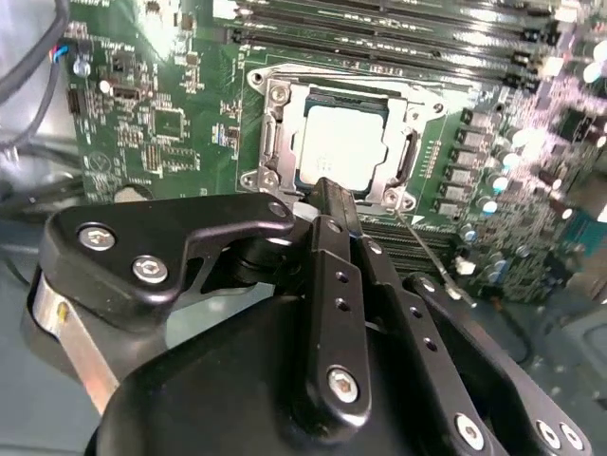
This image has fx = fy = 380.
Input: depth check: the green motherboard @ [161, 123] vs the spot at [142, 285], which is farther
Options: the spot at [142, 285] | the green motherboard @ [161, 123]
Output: the green motherboard @ [161, 123]
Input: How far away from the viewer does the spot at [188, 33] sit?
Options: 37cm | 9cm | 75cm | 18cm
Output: 18cm
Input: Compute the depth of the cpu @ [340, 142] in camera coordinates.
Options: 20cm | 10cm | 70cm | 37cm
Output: 20cm
